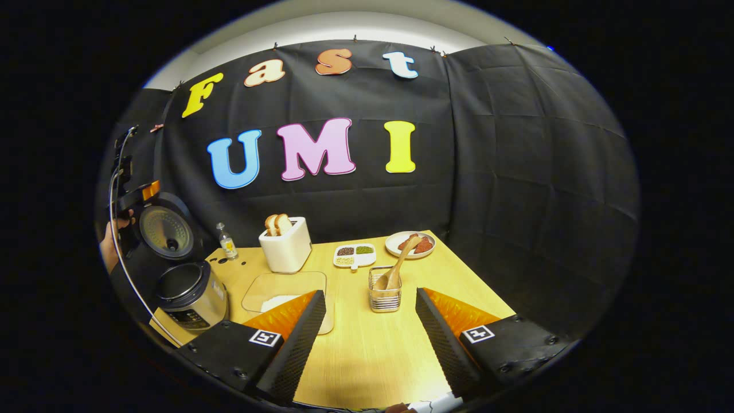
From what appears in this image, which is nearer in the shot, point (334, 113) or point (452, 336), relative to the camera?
point (452, 336)

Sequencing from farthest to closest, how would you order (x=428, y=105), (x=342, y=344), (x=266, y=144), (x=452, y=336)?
(x=428, y=105) → (x=266, y=144) → (x=342, y=344) → (x=452, y=336)

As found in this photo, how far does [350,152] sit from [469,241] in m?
0.901

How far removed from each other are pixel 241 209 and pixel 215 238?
0.972 ft

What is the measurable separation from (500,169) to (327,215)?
0.965 m

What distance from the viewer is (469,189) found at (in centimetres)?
95.7

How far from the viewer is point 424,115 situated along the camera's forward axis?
89.1 cm

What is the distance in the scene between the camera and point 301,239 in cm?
66.8

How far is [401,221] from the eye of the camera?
1.001 m

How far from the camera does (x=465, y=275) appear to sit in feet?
1.618

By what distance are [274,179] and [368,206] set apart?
488 millimetres

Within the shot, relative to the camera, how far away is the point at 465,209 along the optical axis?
997mm

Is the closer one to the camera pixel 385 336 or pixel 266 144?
pixel 385 336

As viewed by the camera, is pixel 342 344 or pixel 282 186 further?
pixel 282 186

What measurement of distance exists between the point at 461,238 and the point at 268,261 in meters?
1.054

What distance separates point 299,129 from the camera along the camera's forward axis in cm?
74.0

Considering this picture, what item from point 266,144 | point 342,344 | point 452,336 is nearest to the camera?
point 452,336

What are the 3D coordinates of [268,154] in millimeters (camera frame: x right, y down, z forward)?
(-471, -303, 733)

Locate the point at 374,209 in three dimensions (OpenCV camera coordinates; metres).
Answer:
(0.031, -0.007, 0.943)

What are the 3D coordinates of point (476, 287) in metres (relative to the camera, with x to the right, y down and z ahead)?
(0.319, 0.254, 0.427)

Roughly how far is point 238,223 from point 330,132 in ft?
2.301

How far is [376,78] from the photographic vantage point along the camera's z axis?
2.509 feet

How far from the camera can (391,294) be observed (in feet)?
1.283
